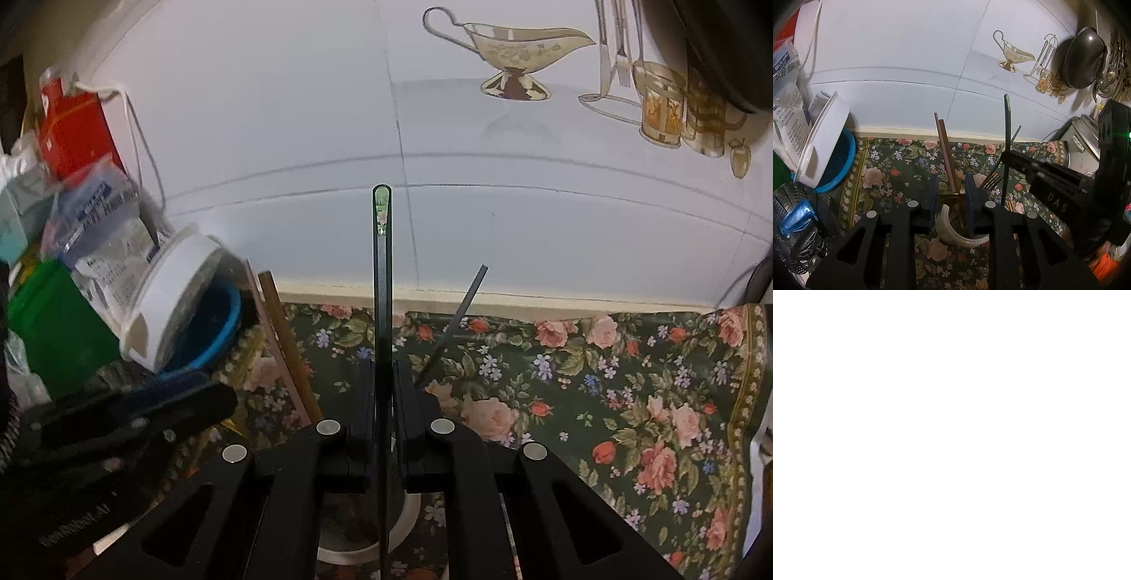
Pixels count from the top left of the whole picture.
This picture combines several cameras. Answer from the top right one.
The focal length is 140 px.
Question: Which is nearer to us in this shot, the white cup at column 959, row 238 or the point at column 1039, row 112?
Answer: white cup at column 959, row 238

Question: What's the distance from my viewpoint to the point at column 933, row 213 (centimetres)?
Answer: 7.6

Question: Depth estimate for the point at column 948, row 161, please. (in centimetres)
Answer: 17.4

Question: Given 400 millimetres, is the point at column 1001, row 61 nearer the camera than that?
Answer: yes

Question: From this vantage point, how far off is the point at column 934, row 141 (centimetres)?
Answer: 37.0

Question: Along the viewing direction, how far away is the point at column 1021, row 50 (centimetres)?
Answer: 23.2

